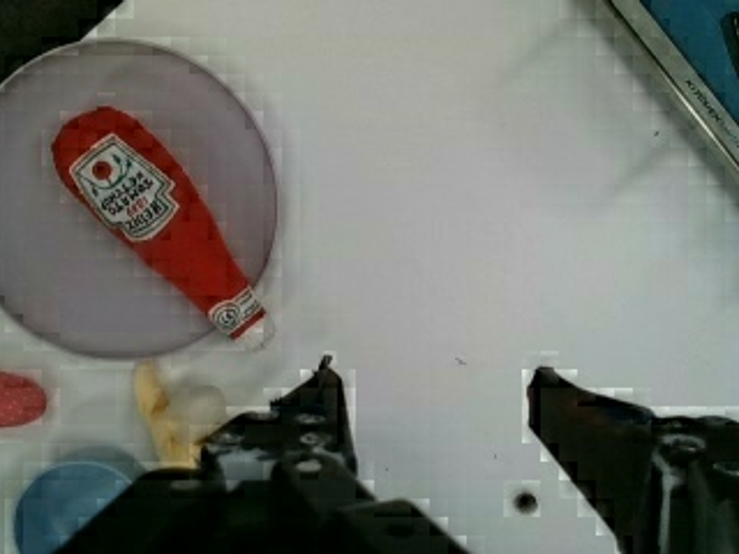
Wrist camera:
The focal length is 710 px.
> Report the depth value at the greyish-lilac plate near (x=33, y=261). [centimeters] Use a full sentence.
The greyish-lilac plate near (x=33, y=261) has a depth from the camera of 54.4 cm.
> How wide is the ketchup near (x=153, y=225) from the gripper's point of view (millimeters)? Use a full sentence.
The width across the ketchup near (x=153, y=225) works out to 61 mm.
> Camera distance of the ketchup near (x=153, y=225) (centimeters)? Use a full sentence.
Along the camera's viewing axis, the ketchup near (x=153, y=225) is 51.9 cm out.
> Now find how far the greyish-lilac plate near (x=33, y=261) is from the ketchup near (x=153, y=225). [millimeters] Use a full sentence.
As the crow flies, the ketchup near (x=153, y=225) to the greyish-lilac plate near (x=33, y=261) is 103 mm.
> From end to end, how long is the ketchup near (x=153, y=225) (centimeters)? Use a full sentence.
The estimated length of the ketchup near (x=153, y=225) is 20.7 cm.
